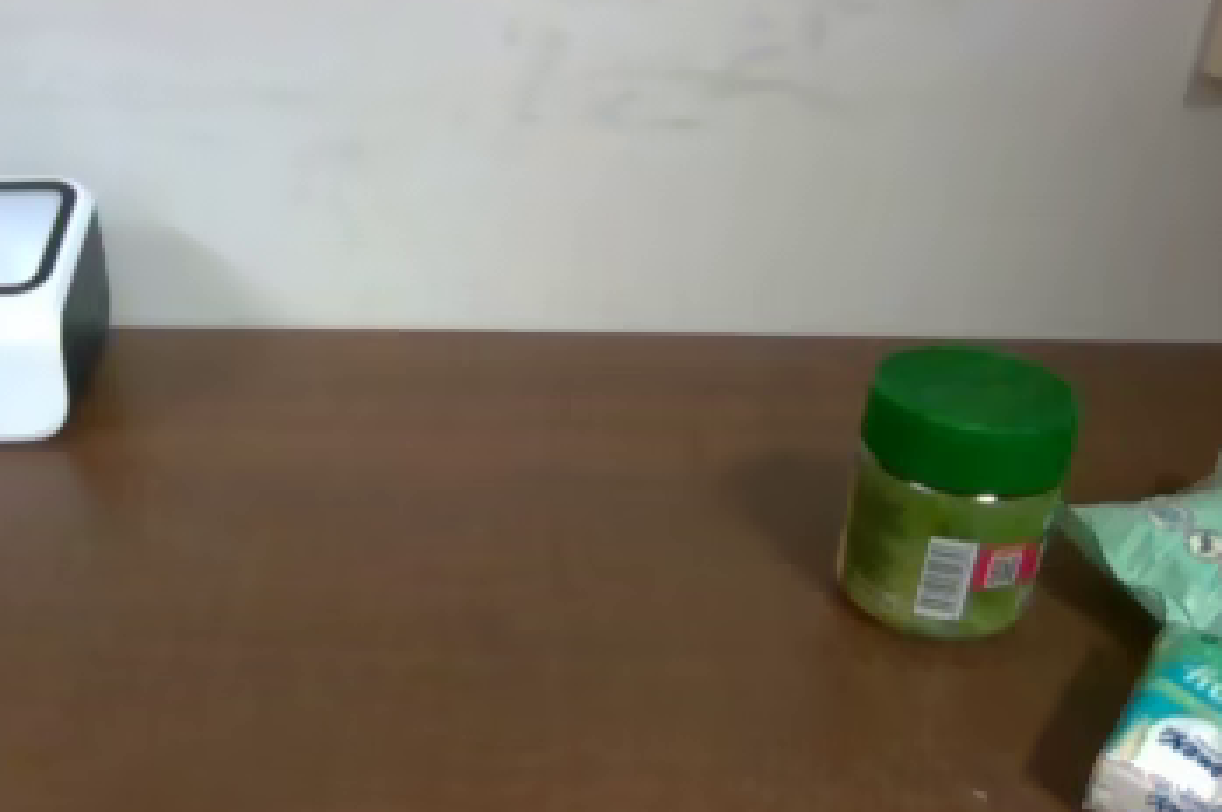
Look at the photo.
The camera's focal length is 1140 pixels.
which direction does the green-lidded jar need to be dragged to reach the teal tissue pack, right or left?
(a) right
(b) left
a
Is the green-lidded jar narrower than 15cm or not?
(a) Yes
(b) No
a
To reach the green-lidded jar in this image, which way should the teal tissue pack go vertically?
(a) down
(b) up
b
